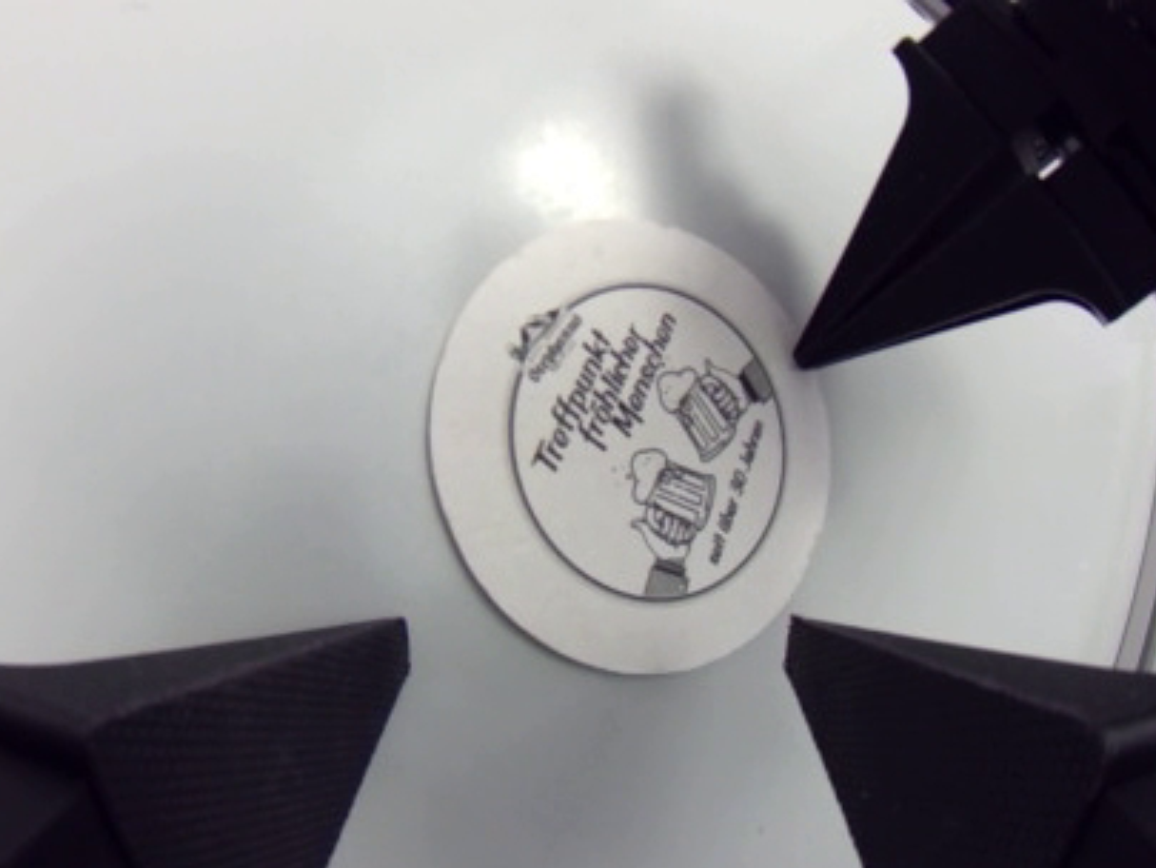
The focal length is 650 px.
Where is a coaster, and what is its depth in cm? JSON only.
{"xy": [632, 452], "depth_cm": 14.0}
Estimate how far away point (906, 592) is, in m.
0.174
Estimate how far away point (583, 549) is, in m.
0.134
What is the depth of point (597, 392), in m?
0.138
